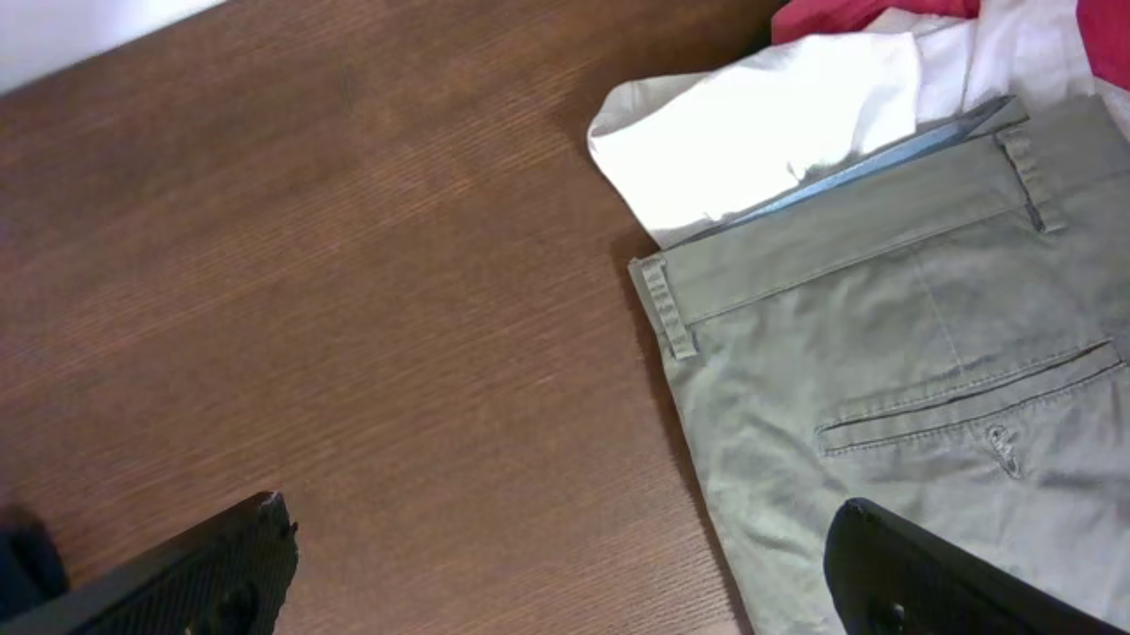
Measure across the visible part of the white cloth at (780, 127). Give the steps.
Physical size ~ 23.3 cm
Opposite edges: (605, 172), (1084, 51)
Apparent size = sqrt((1084 - 605)**2 + (172 - 51)**2) = 494 px
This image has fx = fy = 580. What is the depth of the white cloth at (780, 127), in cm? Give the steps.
Distance from the camera = focal length * physical size / apparent size = 580 * 23.3 / 494 = 27.4 cm
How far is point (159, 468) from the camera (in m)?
0.293
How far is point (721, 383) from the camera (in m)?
0.278
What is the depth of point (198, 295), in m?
0.300
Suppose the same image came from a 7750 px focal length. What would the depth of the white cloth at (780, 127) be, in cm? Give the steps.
Distance from the camera = focal length * physical size / apparent size = 7750 * 23.3 / 494 = 365.5 cm
